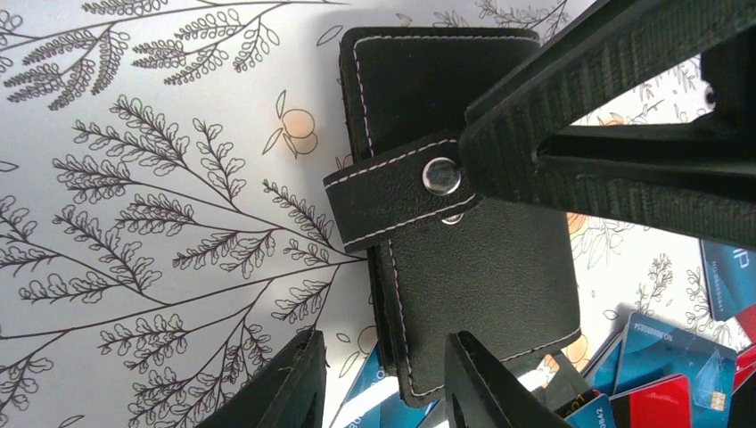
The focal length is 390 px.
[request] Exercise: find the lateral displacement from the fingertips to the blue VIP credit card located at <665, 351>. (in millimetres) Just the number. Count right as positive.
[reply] 127
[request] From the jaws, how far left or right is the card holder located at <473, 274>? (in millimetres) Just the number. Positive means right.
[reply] 26
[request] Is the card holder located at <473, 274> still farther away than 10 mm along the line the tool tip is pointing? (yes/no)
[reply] Yes.
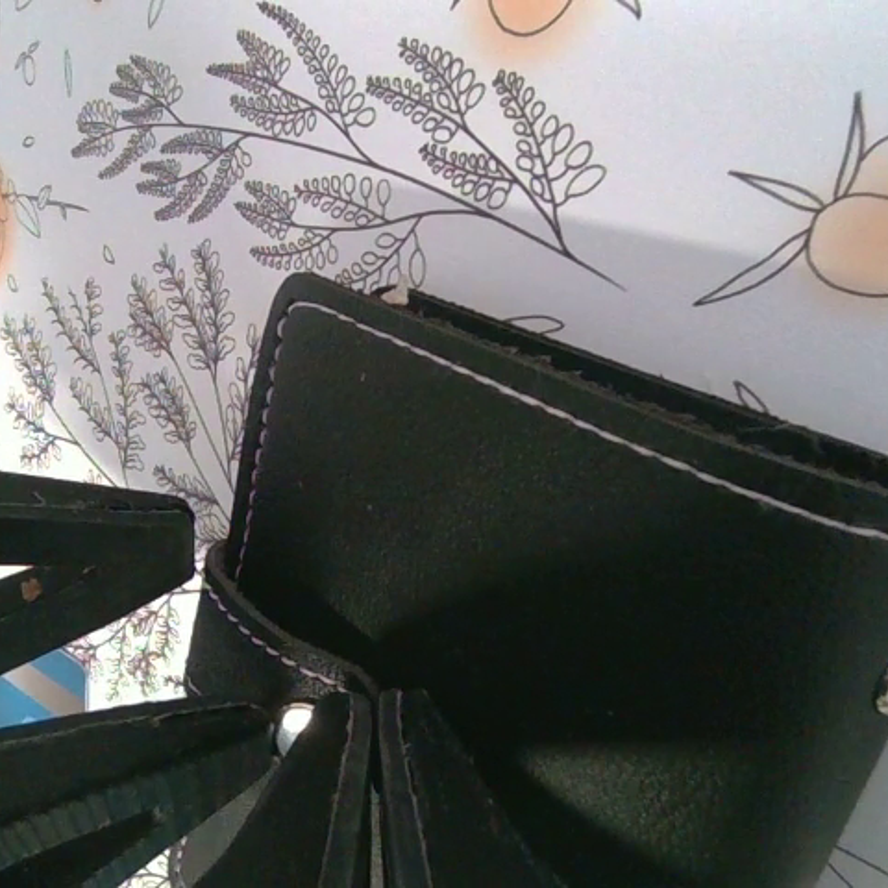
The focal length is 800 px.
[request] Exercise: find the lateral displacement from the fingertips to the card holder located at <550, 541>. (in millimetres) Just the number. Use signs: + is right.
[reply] 16
